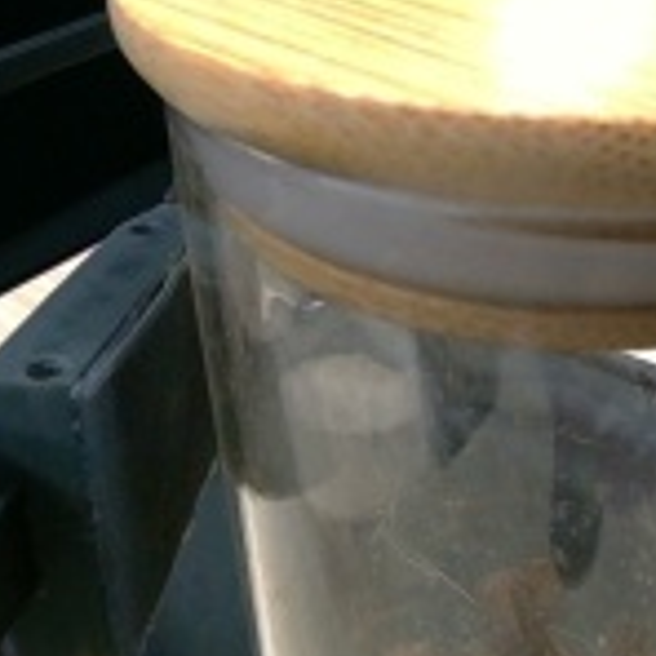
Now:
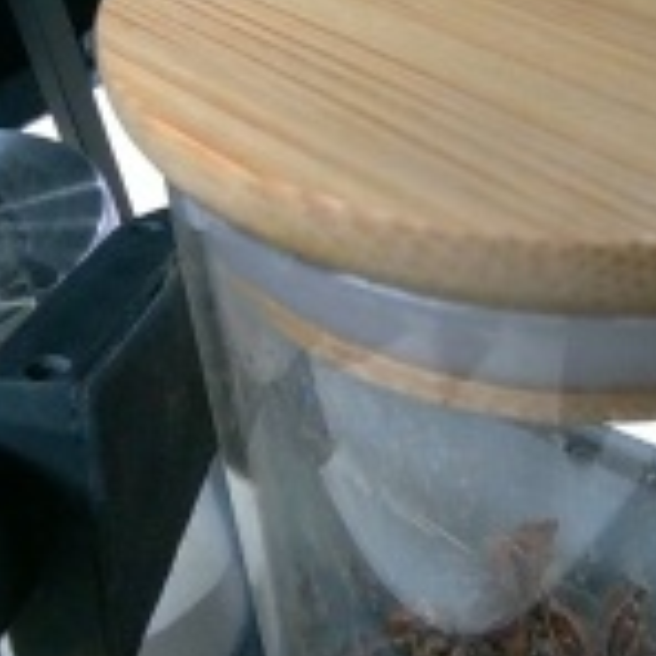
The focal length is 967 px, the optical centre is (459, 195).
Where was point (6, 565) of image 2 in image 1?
on the gripper
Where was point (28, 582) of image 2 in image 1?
on the gripper
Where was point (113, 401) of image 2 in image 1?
on the gripper
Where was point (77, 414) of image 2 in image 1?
on the gripper
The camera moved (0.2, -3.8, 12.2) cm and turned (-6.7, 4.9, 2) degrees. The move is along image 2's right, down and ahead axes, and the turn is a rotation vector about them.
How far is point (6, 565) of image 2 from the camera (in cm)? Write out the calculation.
Match in image 1: it moves with the camera, so can't triangulate
Estimated depth ≈ 6.6 cm
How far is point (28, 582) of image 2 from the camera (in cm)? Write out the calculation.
Match in image 1: it moves with the camera, so can't triangulate
Estimated depth ≈ 6.8 cm
